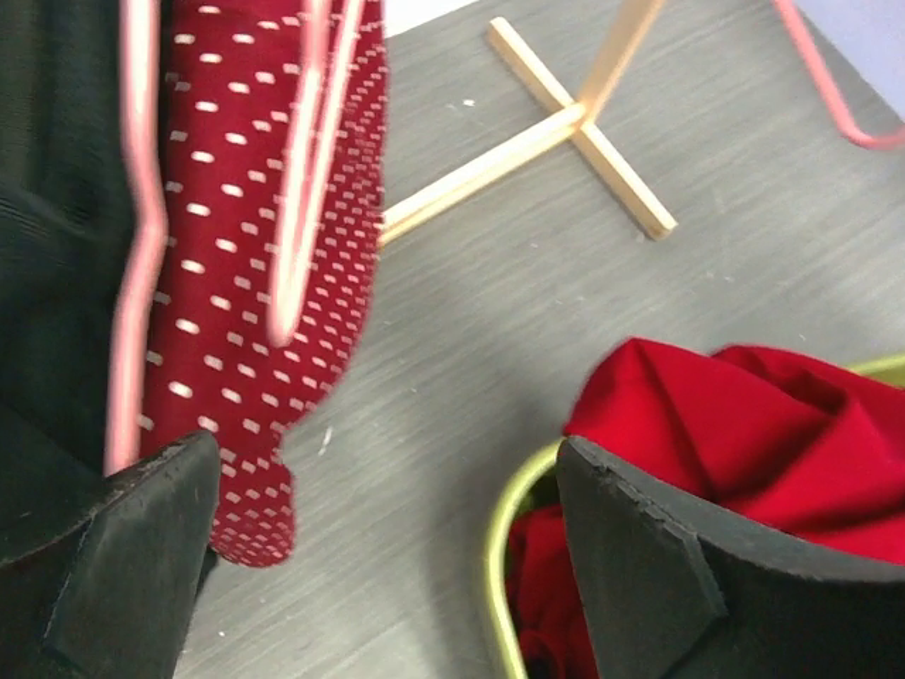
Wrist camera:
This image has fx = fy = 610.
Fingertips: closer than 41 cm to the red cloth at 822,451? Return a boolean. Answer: True
